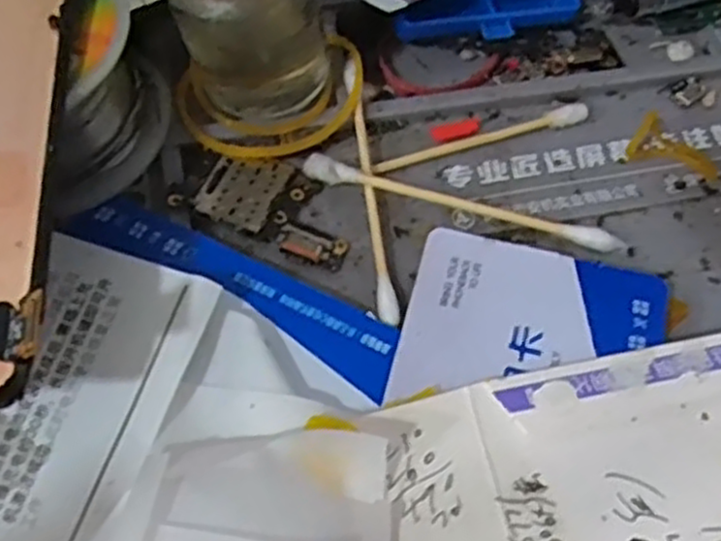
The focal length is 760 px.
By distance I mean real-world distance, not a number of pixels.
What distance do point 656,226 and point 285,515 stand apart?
0.374 feet

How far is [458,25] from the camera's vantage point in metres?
0.201

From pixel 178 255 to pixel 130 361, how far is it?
0.028m

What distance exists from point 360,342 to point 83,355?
0.182 ft

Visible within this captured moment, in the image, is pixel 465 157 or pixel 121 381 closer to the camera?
pixel 121 381

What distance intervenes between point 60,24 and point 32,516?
96 millimetres

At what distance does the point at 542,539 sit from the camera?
138 millimetres

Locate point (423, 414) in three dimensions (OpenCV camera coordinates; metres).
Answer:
(0.012, 0.028, 0.147)

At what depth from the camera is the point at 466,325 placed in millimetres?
161

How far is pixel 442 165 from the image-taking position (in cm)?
18.9

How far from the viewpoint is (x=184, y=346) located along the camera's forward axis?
151 mm

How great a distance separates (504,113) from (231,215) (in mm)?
77

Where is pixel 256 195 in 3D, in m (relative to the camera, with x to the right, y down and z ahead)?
(-0.024, -0.017, 0.177)

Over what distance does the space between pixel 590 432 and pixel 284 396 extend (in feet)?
0.197

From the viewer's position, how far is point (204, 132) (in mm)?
185

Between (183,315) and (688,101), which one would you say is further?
(688,101)

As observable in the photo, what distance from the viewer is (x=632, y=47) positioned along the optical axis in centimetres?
21.4

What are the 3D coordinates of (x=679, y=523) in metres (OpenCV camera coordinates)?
(0.060, 0.047, 0.141)

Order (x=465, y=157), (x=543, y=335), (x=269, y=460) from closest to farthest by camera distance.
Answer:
(x=269, y=460) < (x=543, y=335) < (x=465, y=157)

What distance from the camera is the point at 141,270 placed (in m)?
0.159

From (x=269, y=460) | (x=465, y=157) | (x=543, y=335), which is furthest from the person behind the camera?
(x=465, y=157)

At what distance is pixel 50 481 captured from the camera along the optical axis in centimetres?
14.5

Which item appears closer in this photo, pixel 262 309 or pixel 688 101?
pixel 262 309
